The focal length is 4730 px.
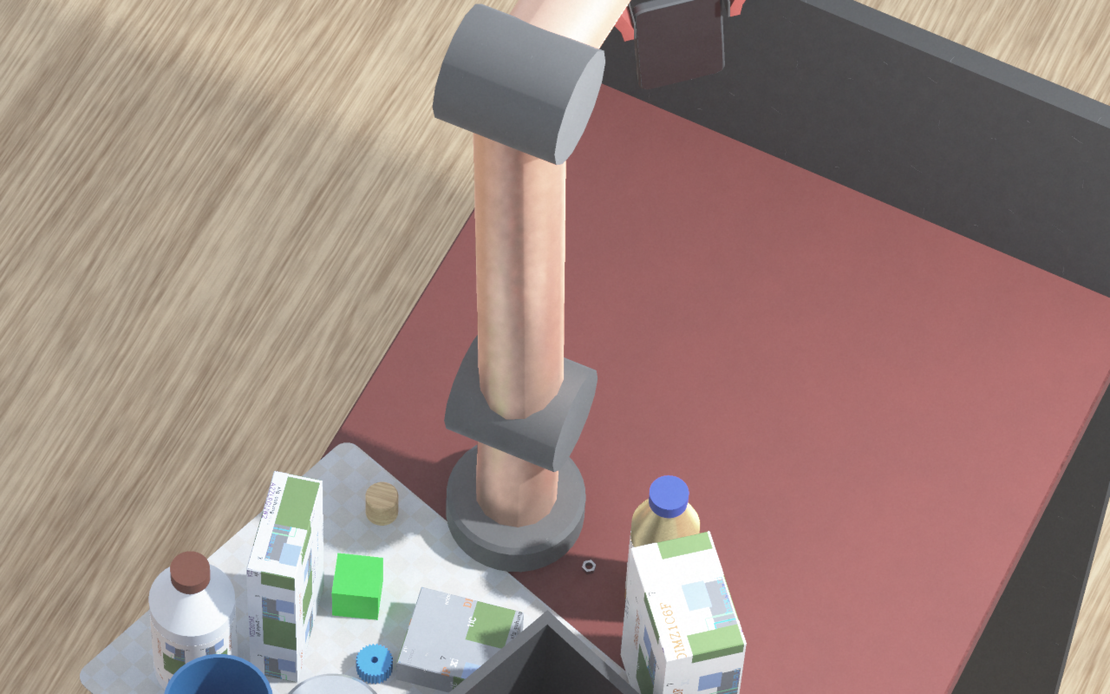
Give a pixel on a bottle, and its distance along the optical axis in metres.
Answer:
(191,614), 3.559 metres

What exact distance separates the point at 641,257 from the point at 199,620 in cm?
54.8

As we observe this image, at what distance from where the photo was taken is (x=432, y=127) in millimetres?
4968

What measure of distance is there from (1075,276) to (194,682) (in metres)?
0.829

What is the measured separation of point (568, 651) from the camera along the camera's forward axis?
11.700ft

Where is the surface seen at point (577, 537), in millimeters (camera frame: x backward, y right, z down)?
(-3738, 18, 151)

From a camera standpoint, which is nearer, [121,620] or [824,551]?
[824,551]

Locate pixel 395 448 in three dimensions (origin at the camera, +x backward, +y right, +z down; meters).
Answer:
(-3.784, -0.128, 0.082)

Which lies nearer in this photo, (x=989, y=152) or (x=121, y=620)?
(x=989, y=152)

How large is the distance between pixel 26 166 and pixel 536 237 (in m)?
1.689

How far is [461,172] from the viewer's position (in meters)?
4.939

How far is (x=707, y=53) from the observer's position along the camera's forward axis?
3.688 m

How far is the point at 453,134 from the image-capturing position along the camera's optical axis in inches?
195.47

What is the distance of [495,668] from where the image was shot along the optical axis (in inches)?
139.55

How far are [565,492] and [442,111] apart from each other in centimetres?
60.7

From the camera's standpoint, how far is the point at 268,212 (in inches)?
193.09

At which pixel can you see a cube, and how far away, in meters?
(357, 586), 3.673 meters

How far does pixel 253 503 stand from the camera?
4.718 m

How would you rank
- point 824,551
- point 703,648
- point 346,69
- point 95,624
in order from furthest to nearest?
point 346,69
point 95,624
point 824,551
point 703,648
